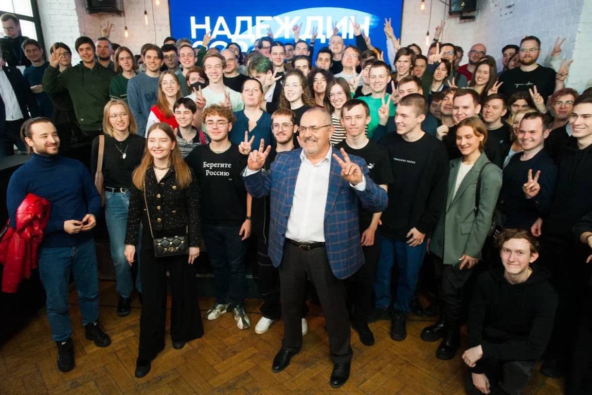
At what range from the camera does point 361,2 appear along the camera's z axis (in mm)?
7438

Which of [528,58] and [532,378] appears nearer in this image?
[532,378]

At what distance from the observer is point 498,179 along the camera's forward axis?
2.46 metres

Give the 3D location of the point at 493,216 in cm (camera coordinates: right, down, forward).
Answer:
(140, 13, 262)

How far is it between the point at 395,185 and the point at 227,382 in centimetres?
178

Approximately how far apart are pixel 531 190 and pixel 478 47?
373cm

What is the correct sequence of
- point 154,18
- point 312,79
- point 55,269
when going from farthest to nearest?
point 154,18
point 312,79
point 55,269

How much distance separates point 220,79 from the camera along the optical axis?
142 inches

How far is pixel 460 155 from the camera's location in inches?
117

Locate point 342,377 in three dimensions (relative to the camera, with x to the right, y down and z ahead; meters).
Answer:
(0.30, 1.18, 2.43)

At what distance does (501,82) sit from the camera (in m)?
4.44

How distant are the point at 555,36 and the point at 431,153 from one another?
12.4 feet

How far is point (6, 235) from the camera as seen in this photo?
7.83 ft

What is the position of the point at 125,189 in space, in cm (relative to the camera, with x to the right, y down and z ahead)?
(-131, -6, 282)

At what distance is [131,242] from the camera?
2531 mm

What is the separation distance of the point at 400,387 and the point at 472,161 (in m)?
1.60

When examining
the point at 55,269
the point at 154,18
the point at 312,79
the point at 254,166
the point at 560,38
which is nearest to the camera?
the point at 254,166

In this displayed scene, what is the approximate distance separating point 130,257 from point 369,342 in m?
1.85

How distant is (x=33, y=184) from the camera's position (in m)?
2.38

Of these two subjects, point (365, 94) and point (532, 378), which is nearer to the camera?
point (532, 378)

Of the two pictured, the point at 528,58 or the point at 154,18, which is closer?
the point at 528,58

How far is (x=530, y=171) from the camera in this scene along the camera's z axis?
7.72ft

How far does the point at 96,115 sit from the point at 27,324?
2246 mm
